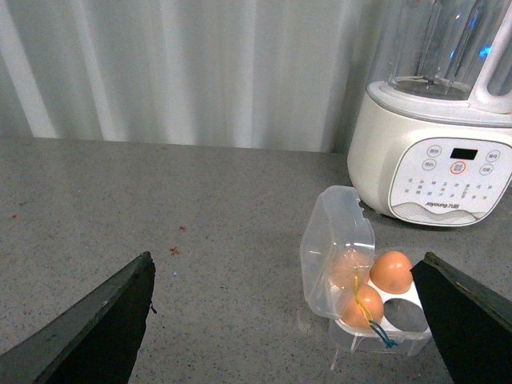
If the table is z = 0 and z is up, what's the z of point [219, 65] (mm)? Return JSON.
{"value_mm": 170}
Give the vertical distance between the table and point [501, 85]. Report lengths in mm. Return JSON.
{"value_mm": 205}
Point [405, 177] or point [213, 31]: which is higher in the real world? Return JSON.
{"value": "point [213, 31]"}
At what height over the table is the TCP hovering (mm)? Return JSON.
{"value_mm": 211}
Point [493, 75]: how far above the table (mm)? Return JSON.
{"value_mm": 215}
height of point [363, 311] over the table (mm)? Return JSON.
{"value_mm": 55}
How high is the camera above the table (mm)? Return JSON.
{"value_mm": 282}
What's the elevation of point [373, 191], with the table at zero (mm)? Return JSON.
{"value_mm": 52}
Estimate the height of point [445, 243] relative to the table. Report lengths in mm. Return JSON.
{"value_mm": 0}
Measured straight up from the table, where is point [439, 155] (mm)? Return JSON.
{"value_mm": 128}
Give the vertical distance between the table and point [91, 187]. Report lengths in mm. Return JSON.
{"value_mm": 0}
